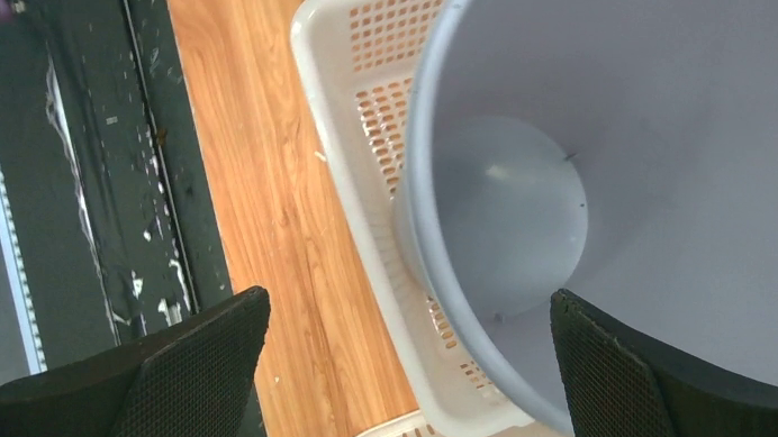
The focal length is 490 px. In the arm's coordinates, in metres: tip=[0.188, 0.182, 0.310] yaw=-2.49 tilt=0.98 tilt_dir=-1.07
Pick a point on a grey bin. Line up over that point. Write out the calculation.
Grey bin: at (675, 137)
Going straight down, the gripper lands at: (352, 287)
Offset right in the image: about 0.221 m
Offset up in the image: about 0.110 m
Image right, in the arm's axes = (cos(yaw), sin(yaw)) = (cos(-2.49), sin(-2.49)) = (-0.795, -0.606)
Image up, in the arm's axes = (-sin(yaw), cos(yaw)) = (0.606, -0.795)
Move = offset right * image right + offset up * image up = 0.221 * (-0.795, -0.606) + 0.110 * (0.606, -0.795) = (-0.109, -0.221) m
Target = tip + move = (0.188, 0.182) + (-0.109, -0.221) = (0.079, -0.039) m
Length of the move = sqrt((-0.109)^2 + (-0.221)^2) = 0.246 m
Lined up before moving (within 0.02 m)? 0.246 >= 0.02, so no
